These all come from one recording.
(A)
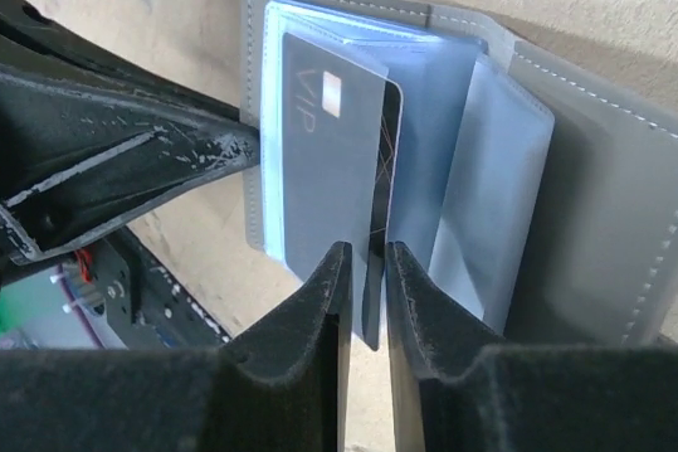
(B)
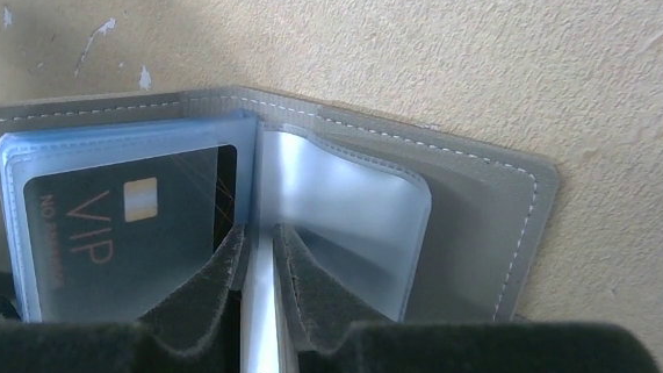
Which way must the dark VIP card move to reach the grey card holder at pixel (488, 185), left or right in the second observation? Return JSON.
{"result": "right"}

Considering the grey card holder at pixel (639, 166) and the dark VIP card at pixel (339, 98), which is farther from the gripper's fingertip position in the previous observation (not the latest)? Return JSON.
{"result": "grey card holder"}

